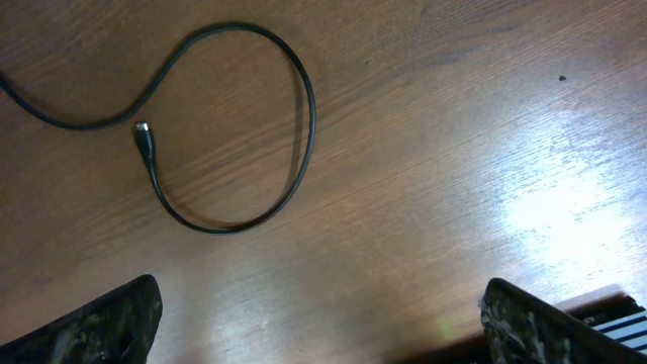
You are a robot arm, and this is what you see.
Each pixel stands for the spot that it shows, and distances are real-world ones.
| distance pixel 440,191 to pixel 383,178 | 2.3 inches. |
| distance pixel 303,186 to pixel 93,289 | 11.8 inches. |
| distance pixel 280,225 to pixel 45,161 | 10.1 inches. |
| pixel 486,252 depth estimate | 13.6 inches. |
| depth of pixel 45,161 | 13.5 inches. |
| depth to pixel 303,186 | 13.1 inches. |
